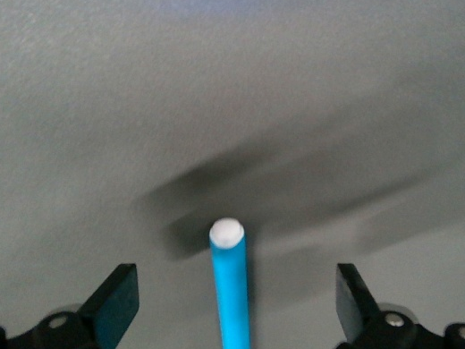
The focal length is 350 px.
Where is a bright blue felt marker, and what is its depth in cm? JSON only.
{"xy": [227, 233], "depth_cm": 14.0}
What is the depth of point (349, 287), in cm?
12.8
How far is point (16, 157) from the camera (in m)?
0.13
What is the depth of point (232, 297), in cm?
15.3
